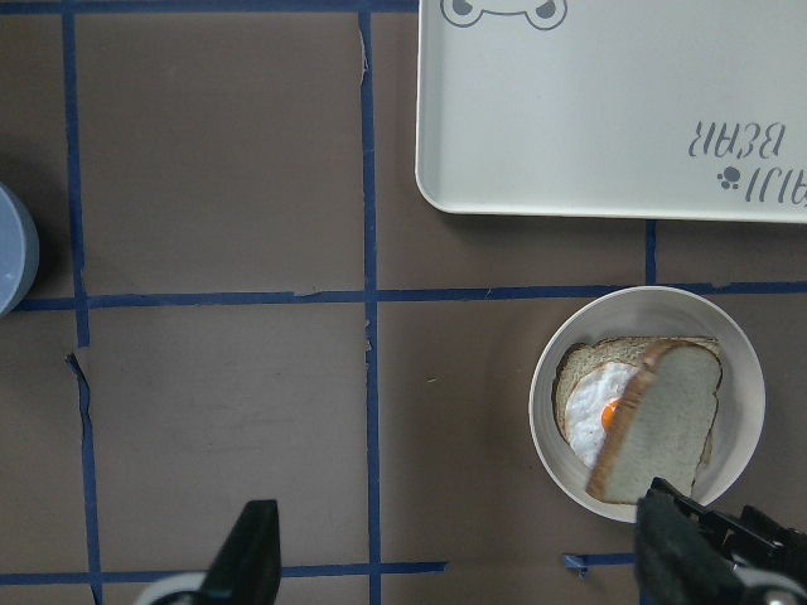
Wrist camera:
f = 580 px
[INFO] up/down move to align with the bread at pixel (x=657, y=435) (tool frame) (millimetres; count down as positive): 84
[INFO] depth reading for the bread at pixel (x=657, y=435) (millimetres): 474
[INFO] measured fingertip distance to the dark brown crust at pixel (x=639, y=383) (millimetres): 353
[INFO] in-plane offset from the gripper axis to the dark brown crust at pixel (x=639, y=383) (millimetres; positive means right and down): (171, 40)
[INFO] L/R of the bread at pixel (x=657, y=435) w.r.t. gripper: right
